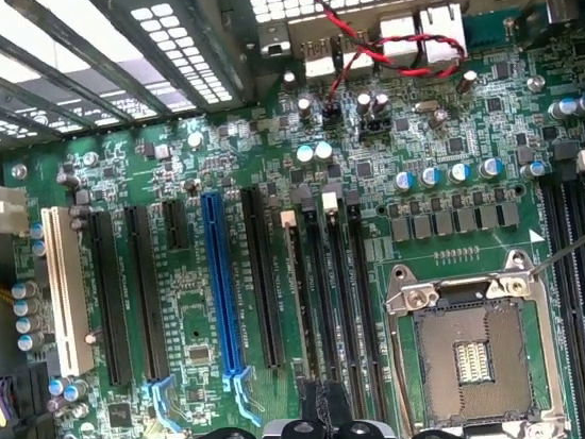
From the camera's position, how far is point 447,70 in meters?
0.197

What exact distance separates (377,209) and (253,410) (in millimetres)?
120

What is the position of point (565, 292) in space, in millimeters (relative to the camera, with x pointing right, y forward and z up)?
(127, 193, -34)

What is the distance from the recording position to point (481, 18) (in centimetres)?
19.8

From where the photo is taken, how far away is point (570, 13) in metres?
0.182

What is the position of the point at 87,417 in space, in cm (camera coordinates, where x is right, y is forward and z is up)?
(-11.0, 21.7, -10.6)

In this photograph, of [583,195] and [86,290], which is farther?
[86,290]

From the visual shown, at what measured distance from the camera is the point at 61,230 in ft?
0.684

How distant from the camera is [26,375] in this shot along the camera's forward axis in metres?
0.205

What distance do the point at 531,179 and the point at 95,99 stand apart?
0.206 meters

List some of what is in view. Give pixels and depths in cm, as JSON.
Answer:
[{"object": "motherboard", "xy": [267, 242], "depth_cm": 21.2}]

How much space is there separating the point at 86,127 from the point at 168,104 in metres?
0.048

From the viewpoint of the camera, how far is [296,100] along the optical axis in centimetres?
21.6

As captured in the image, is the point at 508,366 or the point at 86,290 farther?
the point at 86,290

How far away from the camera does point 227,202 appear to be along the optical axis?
0.712ft

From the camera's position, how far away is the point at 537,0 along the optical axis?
187 mm

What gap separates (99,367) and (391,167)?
0.606 feet
